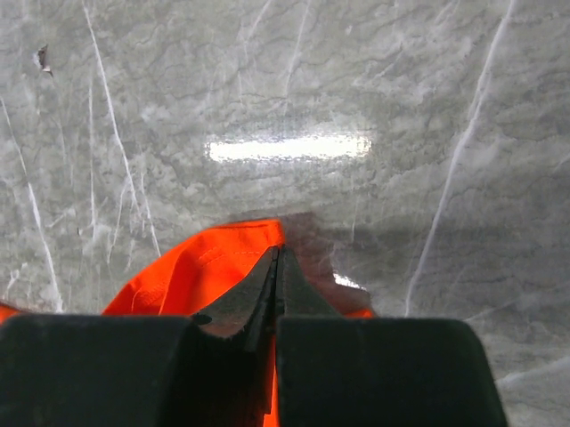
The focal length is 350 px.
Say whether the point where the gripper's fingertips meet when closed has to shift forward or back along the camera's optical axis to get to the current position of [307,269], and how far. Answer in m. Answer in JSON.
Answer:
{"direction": "forward", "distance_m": 0.022}

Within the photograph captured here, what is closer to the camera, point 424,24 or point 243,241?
point 424,24

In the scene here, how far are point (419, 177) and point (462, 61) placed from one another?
1.78 inches

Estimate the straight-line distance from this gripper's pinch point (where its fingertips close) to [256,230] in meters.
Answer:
0.028

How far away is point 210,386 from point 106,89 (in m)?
0.204

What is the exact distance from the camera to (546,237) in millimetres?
129

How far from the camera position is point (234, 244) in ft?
0.596

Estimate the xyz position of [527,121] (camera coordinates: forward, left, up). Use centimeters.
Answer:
(12.4, -8.5, 3.2)

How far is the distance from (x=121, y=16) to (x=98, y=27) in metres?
0.018

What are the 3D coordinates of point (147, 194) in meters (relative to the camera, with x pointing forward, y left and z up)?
(0.203, 0.084, 0.010)

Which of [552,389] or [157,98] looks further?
[157,98]

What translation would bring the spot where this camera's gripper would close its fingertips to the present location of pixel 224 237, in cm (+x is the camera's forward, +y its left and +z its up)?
(3.2, 2.9, 0.5)

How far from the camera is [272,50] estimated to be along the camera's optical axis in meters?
0.156

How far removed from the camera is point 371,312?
0.163 m

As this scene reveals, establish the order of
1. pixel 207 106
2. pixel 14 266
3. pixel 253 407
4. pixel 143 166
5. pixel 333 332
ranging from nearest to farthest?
pixel 333 332
pixel 253 407
pixel 207 106
pixel 143 166
pixel 14 266

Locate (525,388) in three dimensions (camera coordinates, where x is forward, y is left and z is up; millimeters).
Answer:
(143, -96, -73)

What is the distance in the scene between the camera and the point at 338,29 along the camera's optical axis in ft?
0.469

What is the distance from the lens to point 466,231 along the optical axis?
0.140 m

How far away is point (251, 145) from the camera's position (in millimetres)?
170

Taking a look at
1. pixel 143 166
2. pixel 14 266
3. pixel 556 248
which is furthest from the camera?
pixel 14 266

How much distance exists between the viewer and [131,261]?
0.720 ft

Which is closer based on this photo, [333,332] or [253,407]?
[333,332]

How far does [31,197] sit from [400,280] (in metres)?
0.254

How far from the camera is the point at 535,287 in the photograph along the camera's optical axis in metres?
0.134

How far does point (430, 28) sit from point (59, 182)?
0.236 metres

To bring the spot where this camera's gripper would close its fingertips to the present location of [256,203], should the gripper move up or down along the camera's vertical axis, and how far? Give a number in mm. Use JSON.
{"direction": "up", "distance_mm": 23}
